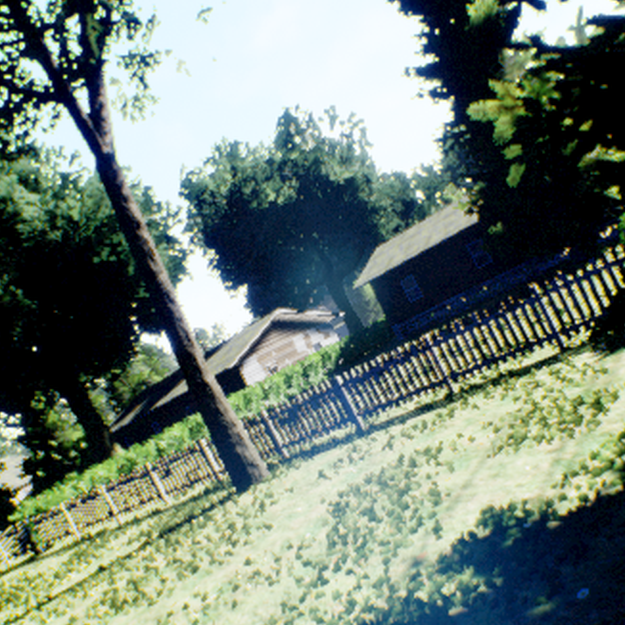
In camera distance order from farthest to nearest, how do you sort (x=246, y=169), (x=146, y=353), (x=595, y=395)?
(x=146, y=353) → (x=246, y=169) → (x=595, y=395)

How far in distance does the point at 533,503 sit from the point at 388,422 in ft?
26.0

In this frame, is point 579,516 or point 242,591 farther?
point 242,591

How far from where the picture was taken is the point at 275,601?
21.0 ft

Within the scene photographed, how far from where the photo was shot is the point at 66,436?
5796 cm

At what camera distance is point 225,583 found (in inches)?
310

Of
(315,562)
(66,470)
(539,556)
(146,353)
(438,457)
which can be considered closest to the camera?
(539,556)

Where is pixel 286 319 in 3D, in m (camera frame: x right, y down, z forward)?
(-1.82, 0.72, 45.07)

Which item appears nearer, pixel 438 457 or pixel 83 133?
pixel 438 457

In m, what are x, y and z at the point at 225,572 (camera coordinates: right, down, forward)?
(-1.21, 3.68, 8.39)

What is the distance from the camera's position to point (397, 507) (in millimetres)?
7361

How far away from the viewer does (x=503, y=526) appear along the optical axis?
5262mm

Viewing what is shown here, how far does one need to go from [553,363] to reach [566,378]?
1624mm

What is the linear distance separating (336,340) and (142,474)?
1181 inches

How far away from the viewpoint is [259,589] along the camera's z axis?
275 inches

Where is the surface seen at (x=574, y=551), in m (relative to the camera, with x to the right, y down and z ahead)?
(1.92, 1.76, 4.29)

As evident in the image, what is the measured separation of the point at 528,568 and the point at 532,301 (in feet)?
27.2

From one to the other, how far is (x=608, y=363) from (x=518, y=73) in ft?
87.2

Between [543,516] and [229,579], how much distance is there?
15.1 ft

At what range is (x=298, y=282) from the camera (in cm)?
6009

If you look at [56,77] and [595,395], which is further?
[56,77]

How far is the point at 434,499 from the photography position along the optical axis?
22.2 feet

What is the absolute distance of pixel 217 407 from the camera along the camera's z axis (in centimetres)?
1413
